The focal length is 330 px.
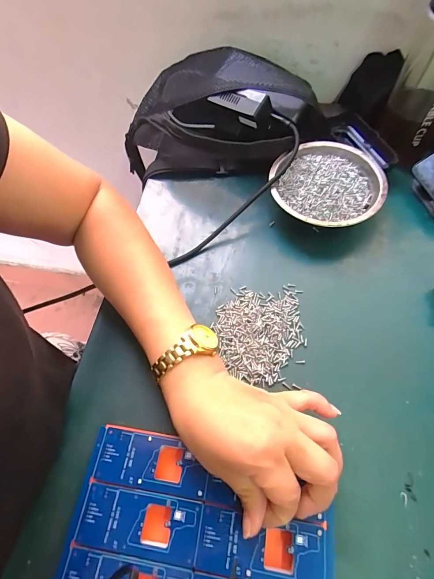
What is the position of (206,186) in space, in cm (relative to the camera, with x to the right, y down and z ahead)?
(-1.4, -13.8, 44.4)

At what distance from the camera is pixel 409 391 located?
0.299 m

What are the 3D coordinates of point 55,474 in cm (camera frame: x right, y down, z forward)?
(-13.6, 15.5, 27.9)

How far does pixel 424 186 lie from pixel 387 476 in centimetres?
30.9

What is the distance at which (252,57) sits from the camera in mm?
439

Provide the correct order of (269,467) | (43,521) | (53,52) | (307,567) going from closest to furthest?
(269,467) → (307,567) → (43,521) → (53,52)

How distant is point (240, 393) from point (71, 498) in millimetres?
169

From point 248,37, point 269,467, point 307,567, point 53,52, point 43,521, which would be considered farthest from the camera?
point 53,52

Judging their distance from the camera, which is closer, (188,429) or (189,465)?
(188,429)

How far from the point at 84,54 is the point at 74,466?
61.1 centimetres

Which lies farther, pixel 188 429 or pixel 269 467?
pixel 188 429

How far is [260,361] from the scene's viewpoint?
0.315 metres

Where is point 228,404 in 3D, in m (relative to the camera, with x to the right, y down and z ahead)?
(0.008, 0.080, 0.231)

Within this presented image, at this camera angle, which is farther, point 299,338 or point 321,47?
point 321,47

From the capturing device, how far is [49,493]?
0.891 ft

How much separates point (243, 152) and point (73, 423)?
14.12 inches

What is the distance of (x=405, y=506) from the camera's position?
10.16 inches

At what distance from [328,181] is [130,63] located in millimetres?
395

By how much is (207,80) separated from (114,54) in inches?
8.51

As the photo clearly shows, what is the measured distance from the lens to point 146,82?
1.812ft

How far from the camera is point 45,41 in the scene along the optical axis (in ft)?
1.800

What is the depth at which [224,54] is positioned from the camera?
44.3 centimetres

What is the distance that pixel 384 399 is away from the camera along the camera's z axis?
0.970 feet
